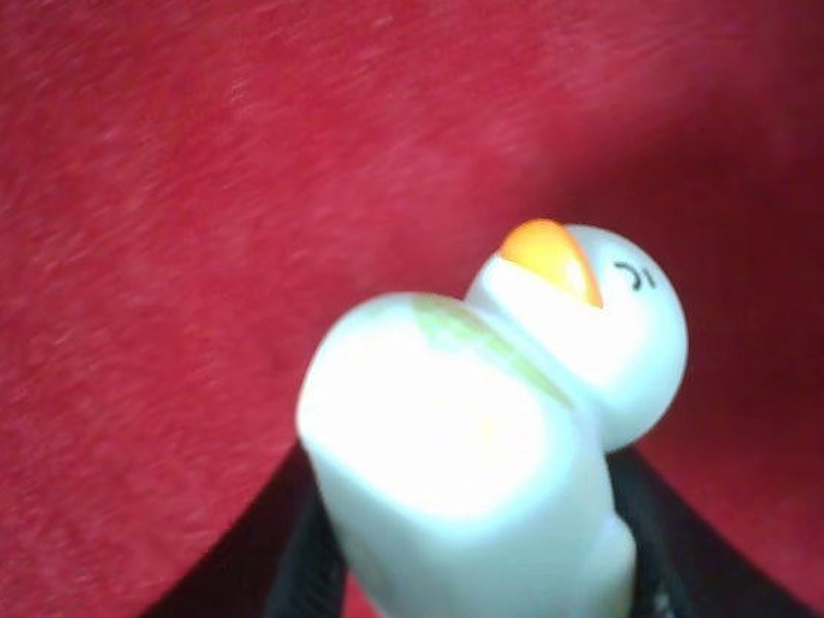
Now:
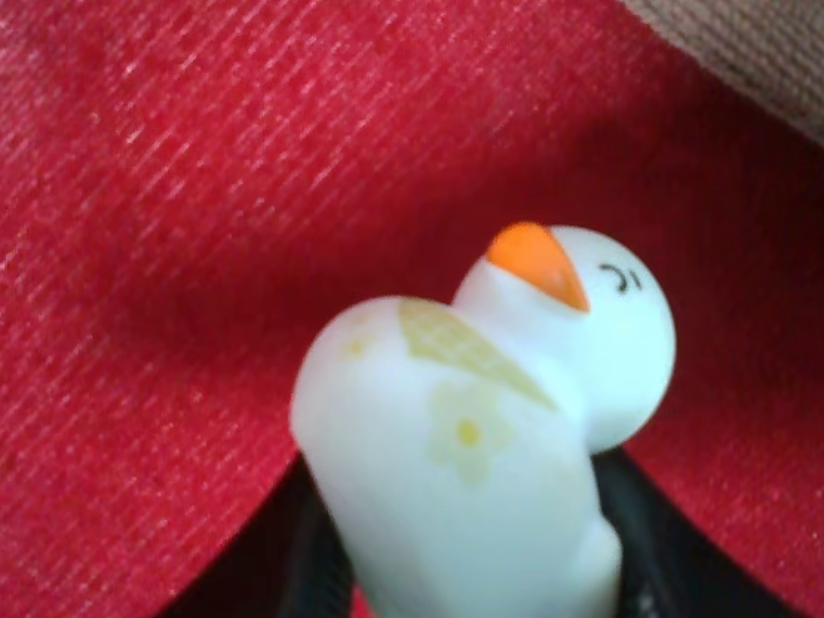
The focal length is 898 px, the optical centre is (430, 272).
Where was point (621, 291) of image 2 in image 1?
moved
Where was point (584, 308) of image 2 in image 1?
moved
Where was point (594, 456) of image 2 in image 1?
on the gripper
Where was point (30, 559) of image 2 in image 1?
out of view
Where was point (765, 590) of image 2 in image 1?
on the gripper
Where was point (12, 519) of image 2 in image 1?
out of view
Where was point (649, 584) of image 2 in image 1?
on the gripper
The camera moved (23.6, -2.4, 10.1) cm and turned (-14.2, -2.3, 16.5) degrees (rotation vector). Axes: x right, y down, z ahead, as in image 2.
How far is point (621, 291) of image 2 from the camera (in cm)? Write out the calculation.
Match in image 1: it moved, so can't triangulate
Depth ≈ 9.9 cm
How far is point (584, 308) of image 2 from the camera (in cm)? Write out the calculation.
Match in image 1: it moved, so can't triangulate
Depth ≈ 9.6 cm
